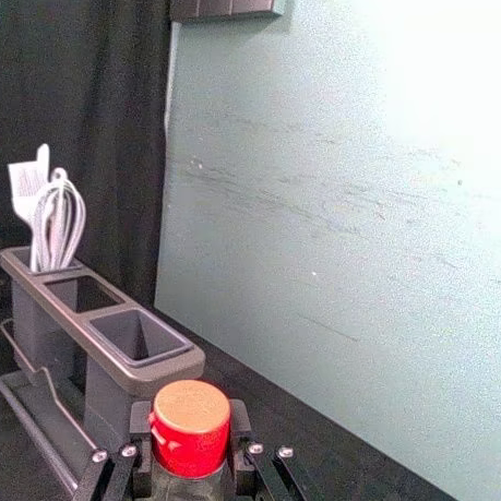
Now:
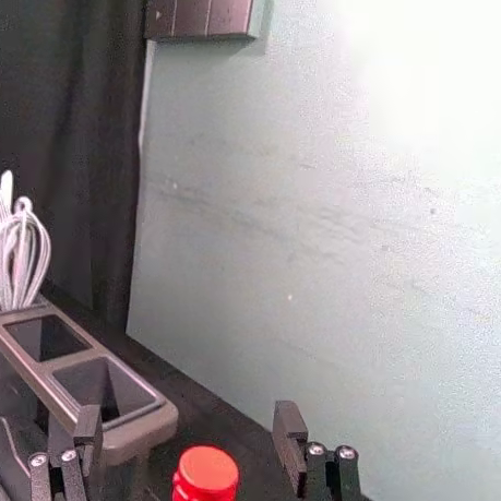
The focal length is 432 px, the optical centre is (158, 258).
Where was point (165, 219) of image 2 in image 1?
[191, 200]
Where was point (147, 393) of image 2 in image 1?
[177, 339]
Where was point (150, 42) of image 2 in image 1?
[174, 24]
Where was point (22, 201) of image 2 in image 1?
[58, 171]
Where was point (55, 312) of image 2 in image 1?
[89, 273]
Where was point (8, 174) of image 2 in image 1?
[44, 147]
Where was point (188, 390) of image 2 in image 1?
[213, 356]
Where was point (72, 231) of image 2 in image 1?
[100, 213]
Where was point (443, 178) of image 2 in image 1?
[470, 149]
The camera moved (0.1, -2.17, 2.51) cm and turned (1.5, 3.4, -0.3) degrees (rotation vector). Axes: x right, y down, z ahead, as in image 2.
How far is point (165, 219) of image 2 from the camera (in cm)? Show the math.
In image 1: (191, 200)
Lens distortion: small
Corrected for the turn = (191, 200) rotated by (-1.5, -3.4, 0.3) degrees = (166, 212)
Shift in y = 212 - 219 = -7 px, too small to triangulate
Depth ≈ 98.3 cm
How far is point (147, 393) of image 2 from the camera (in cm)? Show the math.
In image 1: (177, 339)
Lens distortion: small
Corrected for the turn = (177, 339) rotated by (-1.5, -3.4, 0.3) degrees = (151, 351)
Shift in y = 351 - 393 = -42 px
Pixels from centre = 351 - 258 = 93 px
Depth = (focal length * move down - pixels from centre * move ahead) / shift = (432 * (-2.17) - 93 * 2.51) / (-42) = (-937.44 - 233.43) / (-42) = -1170.87 / (-42) = 27.9 cm
